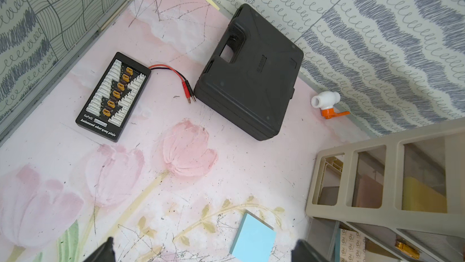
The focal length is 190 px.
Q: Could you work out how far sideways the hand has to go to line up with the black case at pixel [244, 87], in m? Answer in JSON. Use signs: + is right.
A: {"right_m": 0.078}
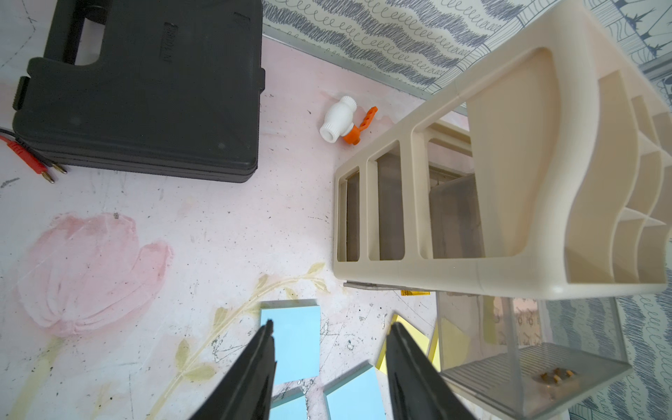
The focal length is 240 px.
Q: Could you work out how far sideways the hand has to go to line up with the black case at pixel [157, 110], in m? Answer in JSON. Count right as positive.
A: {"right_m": -0.165}
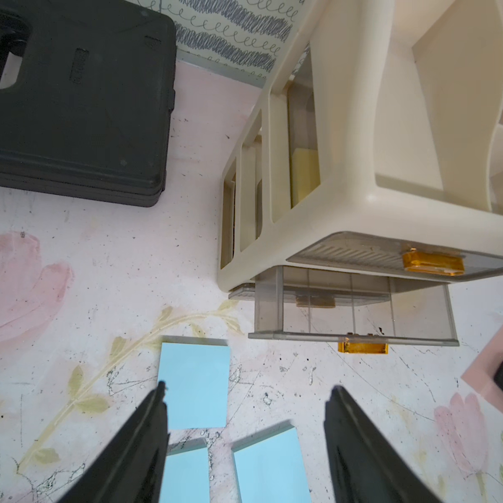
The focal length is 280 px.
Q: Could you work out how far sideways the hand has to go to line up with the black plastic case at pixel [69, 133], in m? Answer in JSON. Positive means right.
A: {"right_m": -0.172}
